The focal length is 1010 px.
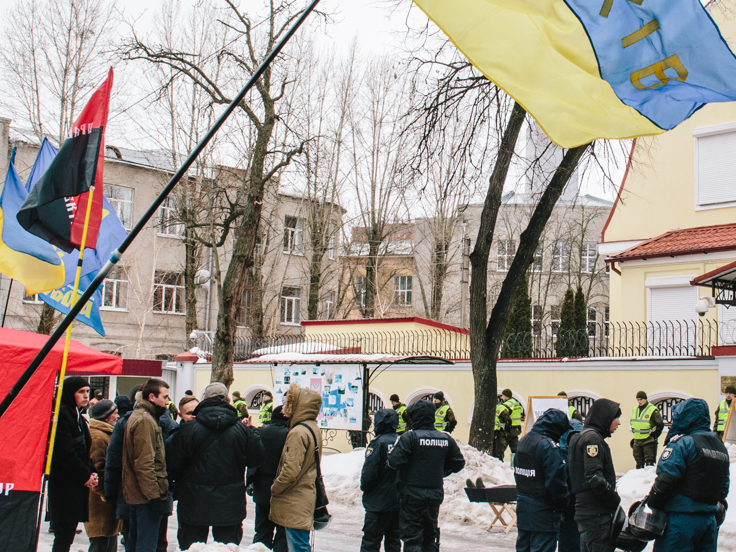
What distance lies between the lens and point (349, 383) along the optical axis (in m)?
22.4

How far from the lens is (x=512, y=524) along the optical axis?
1481 centimetres

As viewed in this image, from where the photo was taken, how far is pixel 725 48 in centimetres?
513

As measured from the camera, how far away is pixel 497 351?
18.8 meters

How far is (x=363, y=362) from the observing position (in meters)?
22.5

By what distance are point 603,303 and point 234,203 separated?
29.0 meters

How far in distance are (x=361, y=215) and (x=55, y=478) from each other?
2818cm

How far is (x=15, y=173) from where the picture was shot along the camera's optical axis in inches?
453

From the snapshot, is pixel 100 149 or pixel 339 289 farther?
pixel 339 289

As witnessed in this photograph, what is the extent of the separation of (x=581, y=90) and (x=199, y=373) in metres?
26.5

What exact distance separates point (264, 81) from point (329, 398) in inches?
340

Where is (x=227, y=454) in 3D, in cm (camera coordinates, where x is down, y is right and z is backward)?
(160, -122, -943)

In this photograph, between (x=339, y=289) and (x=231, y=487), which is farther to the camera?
(x=339, y=289)

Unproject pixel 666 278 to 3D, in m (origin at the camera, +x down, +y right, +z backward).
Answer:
(0.06, 7.19, -23.70)

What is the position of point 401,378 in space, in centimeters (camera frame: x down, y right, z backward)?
(259, 88, -2583)

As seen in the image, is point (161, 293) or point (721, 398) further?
point (161, 293)

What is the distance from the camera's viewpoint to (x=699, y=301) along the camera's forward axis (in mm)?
21804

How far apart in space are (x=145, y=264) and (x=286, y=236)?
5751 millimetres

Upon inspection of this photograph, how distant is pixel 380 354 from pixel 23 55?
50.6ft

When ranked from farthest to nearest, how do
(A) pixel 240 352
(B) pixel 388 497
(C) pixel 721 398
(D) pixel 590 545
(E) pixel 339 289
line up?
(E) pixel 339 289 > (A) pixel 240 352 > (C) pixel 721 398 > (B) pixel 388 497 > (D) pixel 590 545

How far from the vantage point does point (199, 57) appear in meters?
27.8

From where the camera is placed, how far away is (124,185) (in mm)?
43187

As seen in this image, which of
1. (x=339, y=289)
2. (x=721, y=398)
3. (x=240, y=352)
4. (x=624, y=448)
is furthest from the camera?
(x=339, y=289)
